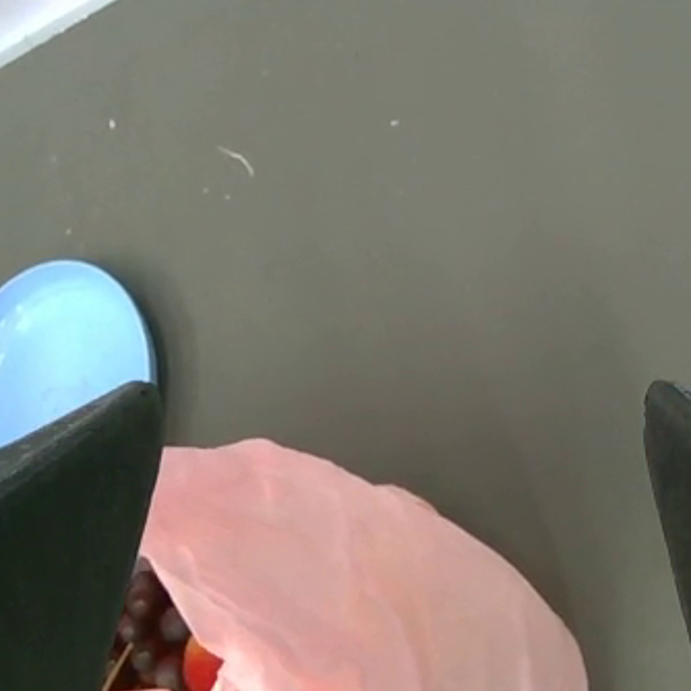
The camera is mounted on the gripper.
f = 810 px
Tell me how far the end effector's fingertips are from the fruits at [164, 644]. Report lengths in mm. -> 332 mm.
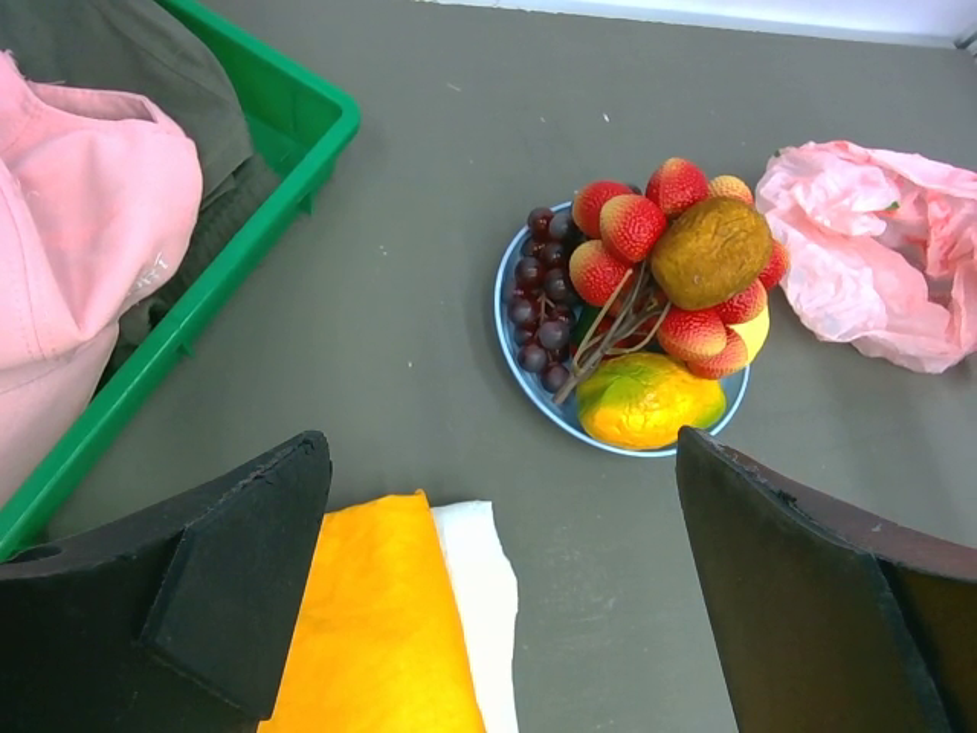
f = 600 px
Tell me how far the end effector's fingertips are from the pink cap at [77, 245]. Report lengths in mm. -> 245 mm.
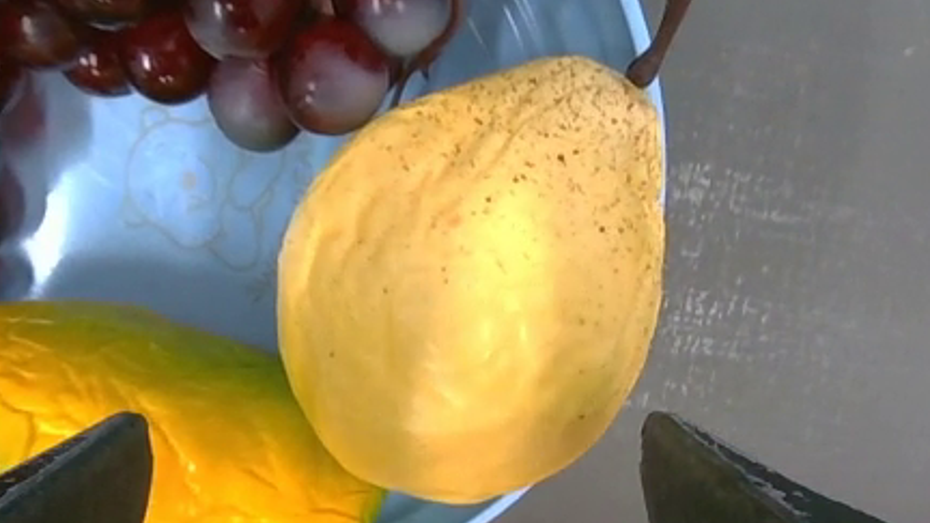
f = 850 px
Tell me how far the end effector's fingertips are from the plate at [190, 205]. Report lengths in mm. -> 88 mm.
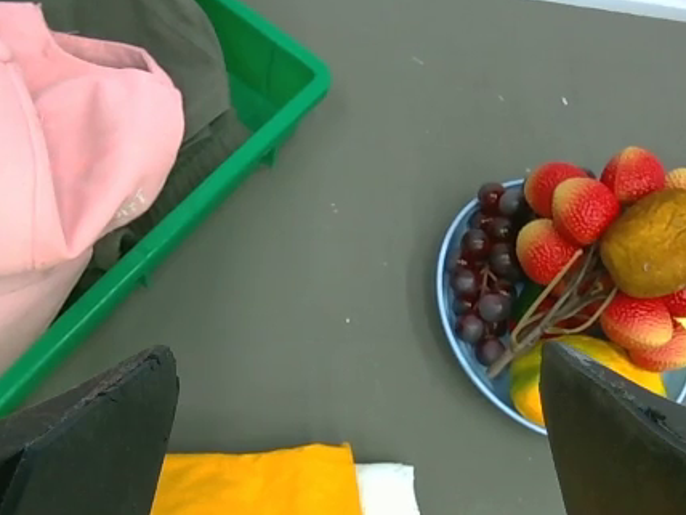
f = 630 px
Tell me how far the end effector's fingertips are from the green plastic tray at [263, 77]. Report lengths in mm. -> 359 mm.
